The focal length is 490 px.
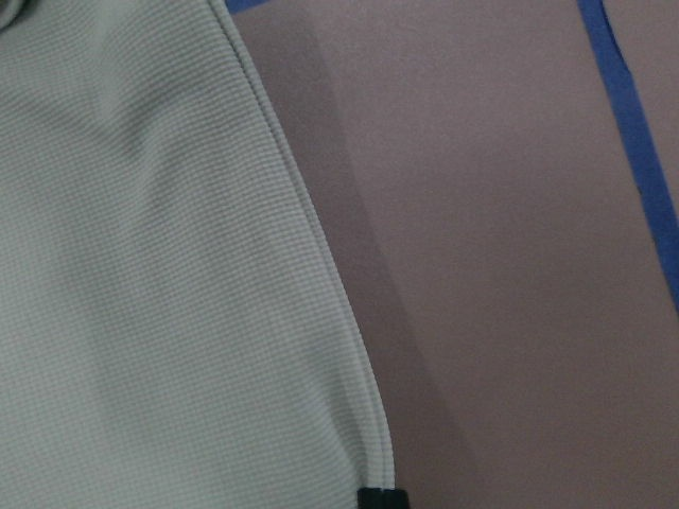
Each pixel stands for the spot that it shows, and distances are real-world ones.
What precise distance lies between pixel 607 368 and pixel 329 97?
0.139 m

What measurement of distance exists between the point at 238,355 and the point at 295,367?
2.2 centimetres

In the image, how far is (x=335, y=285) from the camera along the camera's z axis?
16.5 centimetres

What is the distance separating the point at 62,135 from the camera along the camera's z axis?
184 mm

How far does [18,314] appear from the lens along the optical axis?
0.185 meters

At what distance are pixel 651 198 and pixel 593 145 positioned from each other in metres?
0.027

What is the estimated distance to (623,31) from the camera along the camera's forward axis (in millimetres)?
172

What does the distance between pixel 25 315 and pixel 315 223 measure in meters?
0.117

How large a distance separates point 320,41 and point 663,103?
0.405 feet

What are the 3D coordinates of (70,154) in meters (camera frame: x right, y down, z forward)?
(-0.101, -0.037, 0.183)

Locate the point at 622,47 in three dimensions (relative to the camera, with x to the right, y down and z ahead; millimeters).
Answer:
(99, -73, 172)

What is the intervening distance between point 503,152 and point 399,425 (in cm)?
10.6

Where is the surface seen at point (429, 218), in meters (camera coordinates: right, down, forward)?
(0.032, -0.012, 0.178)

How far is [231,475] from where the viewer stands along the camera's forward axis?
0.172 m

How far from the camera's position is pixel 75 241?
0.182 m

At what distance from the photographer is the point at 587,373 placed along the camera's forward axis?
0.172 meters

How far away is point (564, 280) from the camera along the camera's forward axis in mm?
173

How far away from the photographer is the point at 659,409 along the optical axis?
6.69 inches
